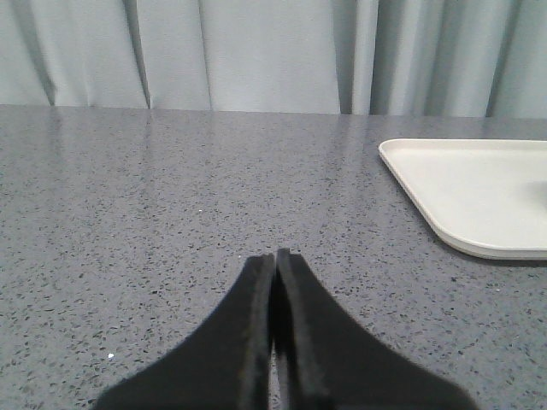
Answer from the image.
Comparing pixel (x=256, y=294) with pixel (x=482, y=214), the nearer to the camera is pixel (x=256, y=294).
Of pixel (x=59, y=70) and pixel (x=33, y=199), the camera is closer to pixel (x=33, y=199).
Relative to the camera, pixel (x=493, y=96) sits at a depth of 61.9 cm.
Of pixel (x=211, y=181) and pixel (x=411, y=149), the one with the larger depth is pixel (x=411, y=149).
